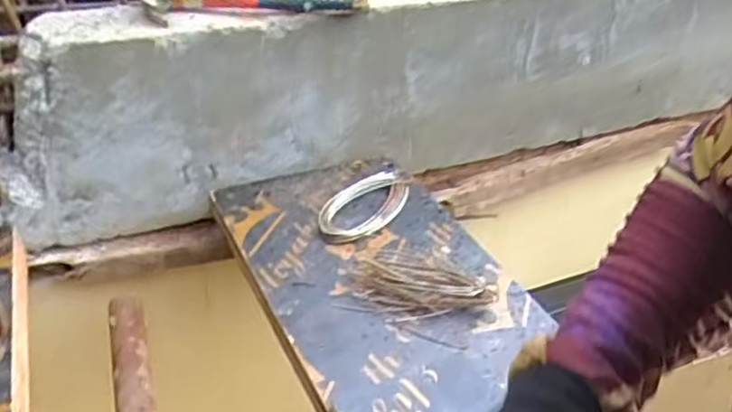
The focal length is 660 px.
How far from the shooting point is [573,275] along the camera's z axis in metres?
1.572

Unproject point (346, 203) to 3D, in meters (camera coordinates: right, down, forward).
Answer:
(-0.028, -0.003, 0.966)

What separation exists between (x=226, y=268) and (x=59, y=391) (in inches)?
14.10

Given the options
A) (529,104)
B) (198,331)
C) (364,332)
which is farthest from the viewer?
(529,104)

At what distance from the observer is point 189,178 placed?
3.248 feet

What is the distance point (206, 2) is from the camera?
94.2cm

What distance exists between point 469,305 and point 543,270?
0.764 m

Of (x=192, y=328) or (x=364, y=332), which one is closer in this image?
(x=364, y=332)

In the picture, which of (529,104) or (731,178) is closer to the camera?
(731,178)

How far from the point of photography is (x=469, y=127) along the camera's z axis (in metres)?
1.150

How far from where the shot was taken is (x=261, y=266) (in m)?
0.842

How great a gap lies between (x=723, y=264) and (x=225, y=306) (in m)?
0.791

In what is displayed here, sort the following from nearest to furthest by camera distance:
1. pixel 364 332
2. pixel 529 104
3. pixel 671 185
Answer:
pixel 671 185 < pixel 364 332 < pixel 529 104

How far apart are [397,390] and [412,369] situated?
0.120 ft

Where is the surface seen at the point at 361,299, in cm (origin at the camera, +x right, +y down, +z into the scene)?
(-0.6, 11.3, 79.7)

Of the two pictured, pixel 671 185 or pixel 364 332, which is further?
pixel 364 332

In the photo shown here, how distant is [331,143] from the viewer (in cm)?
105.6

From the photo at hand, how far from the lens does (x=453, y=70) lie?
3.531 ft

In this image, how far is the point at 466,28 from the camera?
1045mm

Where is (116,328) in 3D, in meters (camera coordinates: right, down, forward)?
(-0.339, 0.166, 0.899)

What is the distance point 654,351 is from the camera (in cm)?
37.1

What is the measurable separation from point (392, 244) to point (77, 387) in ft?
2.033

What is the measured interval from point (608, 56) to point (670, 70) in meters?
0.160
